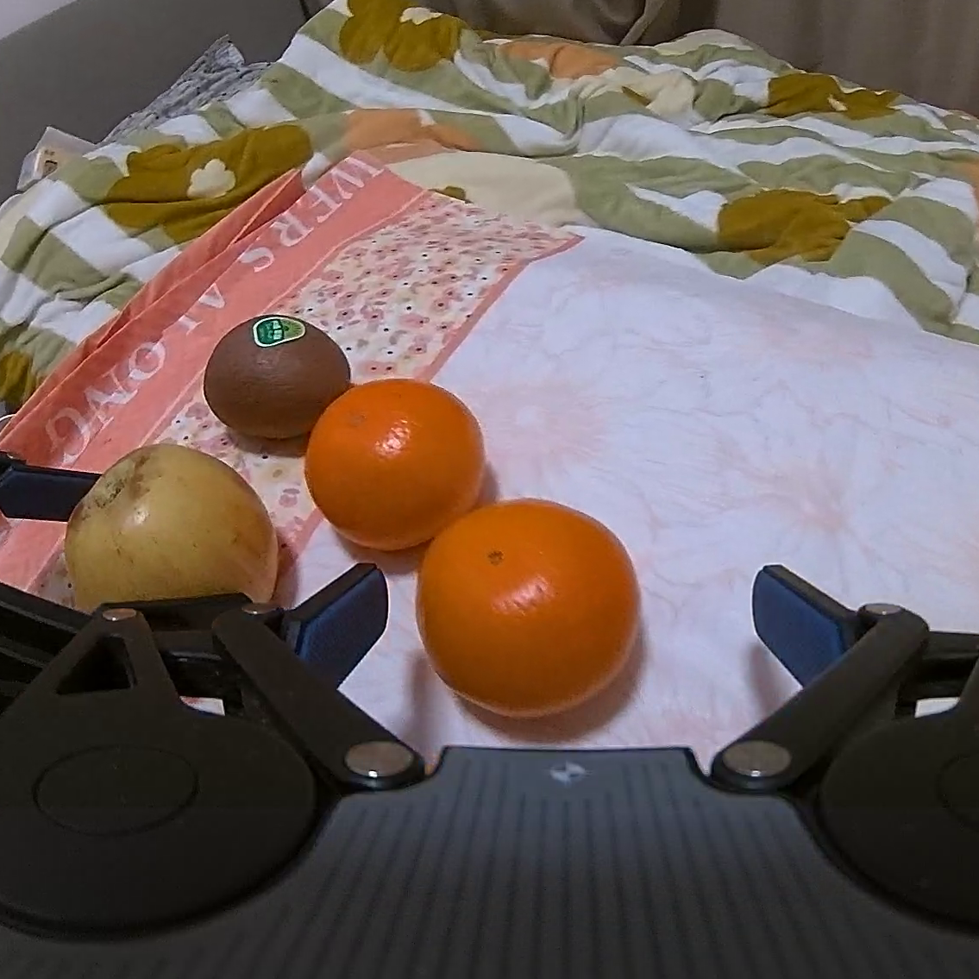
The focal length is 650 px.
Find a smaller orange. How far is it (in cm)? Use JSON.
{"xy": [395, 452], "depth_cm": 18.7}
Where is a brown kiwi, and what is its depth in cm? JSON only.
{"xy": [276, 370], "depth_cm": 22.6}
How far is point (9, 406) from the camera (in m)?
0.579
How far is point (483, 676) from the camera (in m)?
0.150
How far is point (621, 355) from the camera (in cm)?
26.7
